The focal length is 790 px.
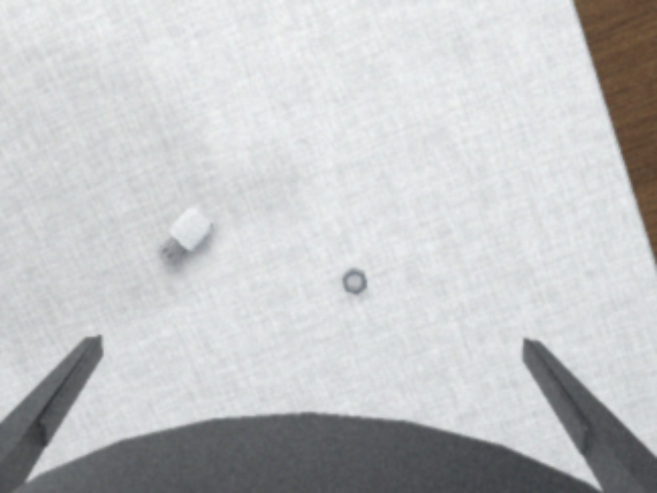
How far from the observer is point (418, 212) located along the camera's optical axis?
0.435 metres

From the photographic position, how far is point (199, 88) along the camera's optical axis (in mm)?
418

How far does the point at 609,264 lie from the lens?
441mm

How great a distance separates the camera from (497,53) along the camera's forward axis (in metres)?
0.410

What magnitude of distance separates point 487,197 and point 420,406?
0.424ft

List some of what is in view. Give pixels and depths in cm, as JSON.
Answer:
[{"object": "nut", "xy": [353, 272], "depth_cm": 43.8}, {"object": "plug", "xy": [185, 234], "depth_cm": 42.6}]

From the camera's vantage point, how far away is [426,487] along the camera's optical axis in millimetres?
49

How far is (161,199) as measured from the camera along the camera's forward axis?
17.14 inches

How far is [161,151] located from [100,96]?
0.145 ft

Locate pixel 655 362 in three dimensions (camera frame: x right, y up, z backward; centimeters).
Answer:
(18.3, -6.5, -45.6)

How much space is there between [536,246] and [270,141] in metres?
0.156

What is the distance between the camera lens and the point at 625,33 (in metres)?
1.247

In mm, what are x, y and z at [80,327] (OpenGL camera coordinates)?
(-147, -48, -458)

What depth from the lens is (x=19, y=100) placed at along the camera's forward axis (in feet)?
1.382
